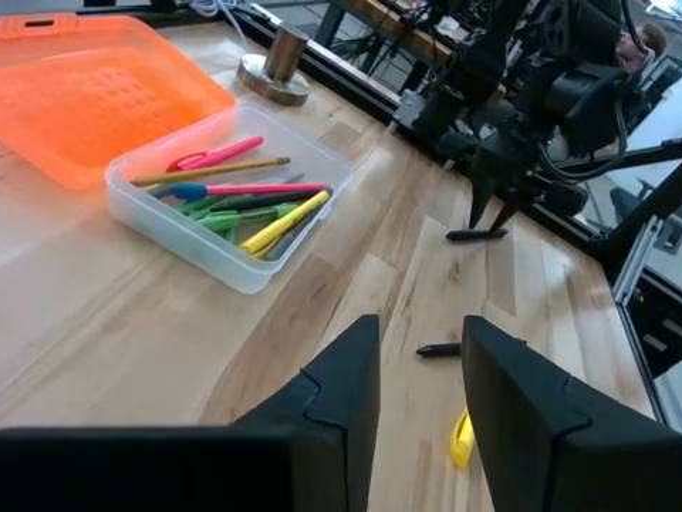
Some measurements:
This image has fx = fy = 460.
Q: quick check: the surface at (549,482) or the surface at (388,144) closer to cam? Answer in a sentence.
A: The surface at (549,482) is the nearer one.
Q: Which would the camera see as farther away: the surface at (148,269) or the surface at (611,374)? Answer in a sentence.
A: My answer is the surface at (611,374).
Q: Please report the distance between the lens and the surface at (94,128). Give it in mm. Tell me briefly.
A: Maybe 385 mm.
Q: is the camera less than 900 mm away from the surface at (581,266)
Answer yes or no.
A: yes
